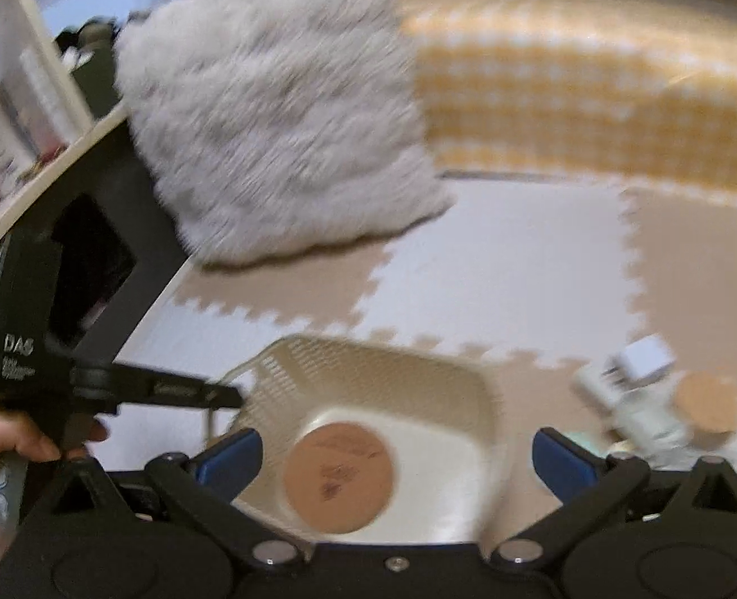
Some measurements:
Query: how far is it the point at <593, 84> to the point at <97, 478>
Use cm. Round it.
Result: 52 cm
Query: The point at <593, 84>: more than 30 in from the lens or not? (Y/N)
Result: N
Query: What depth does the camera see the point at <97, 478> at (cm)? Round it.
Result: 7 cm
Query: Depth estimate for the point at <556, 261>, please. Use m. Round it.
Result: 0.42 m
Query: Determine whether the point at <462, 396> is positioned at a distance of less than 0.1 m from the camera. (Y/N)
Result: N
